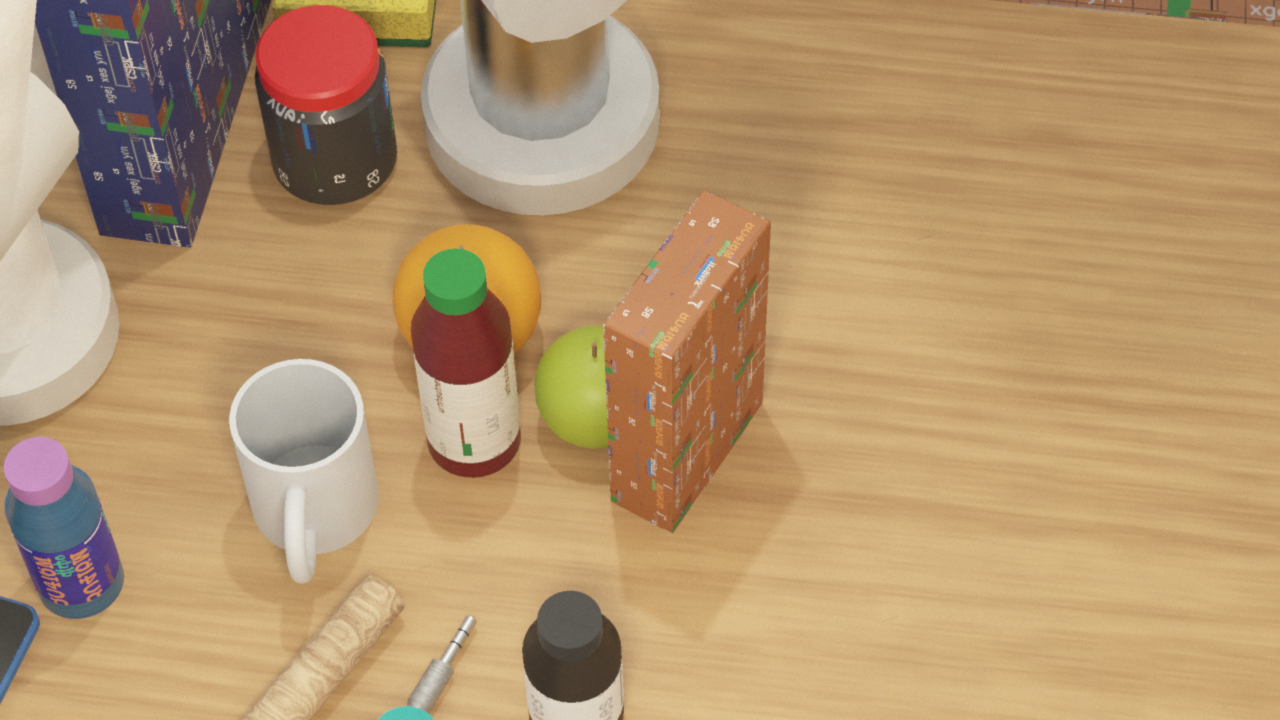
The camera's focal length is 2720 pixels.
The front-to-back separation from point (x=102, y=565) back to point (x=1249, y=7) is 1.09 m.
The front-to-back separation from the bottle at (x=573, y=661) back to point (x=784, y=259) is 0.22 m.
The distance from the camera to the jar at (x=325, y=105) is 1.42 m.
The distance between the lens and the mug at (x=303, y=433) is 1.40 m.
The distance between the lens and point (x=62, y=323) is 1.41 m.
Point (x=35, y=80) lies at roughly 1.32 m from the camera.
From where the picture was taken, point (x=495, y=368) is about 1.33 m away.
The depth at point (x=386, y=224) is 1.49 m.
